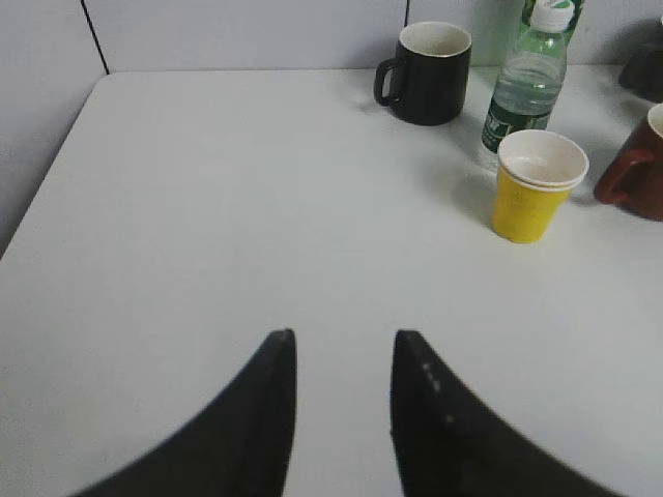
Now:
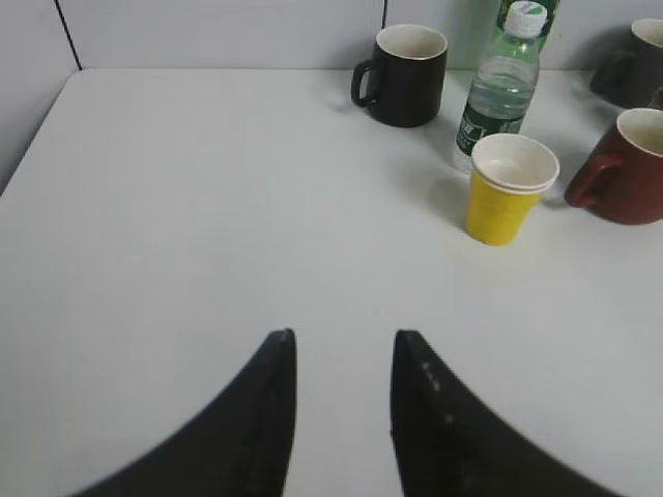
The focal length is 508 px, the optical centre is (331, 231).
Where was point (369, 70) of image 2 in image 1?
[392, 69]
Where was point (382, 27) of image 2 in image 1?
[405, 25]
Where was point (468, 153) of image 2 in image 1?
[494, 151]
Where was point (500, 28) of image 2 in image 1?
[526, 23]
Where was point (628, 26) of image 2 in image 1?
[656, 19]
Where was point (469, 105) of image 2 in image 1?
[495, 101]
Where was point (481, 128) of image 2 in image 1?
[507, 125]
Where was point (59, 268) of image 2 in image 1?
[90, 268]
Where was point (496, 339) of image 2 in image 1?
[525, 338]
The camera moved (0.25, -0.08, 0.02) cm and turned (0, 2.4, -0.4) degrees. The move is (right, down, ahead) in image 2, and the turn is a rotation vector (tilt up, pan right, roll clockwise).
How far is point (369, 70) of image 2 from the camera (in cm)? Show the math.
In image 1: (392, 69)
Lens distortion: small
With the camera's turn undone = (392, 69) rotated by (0, -2.4, 0.4) degrees = (372, 70)
Disparity in x = 372 - 369 = 3 px, too small to triangulate
Estimated depth ≈ 58.2 cm
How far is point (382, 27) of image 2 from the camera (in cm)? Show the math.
In image 1: (405, 25)
Lens distortion: small
With the camera's turn undone = (405, 25) rotated by (0, -2.4, 0.4) degrees = (385, 27)
Disparity in x = 385 - 382 = 3 px, too small to triangulate
Estimated depth ≈ 64.6 cm
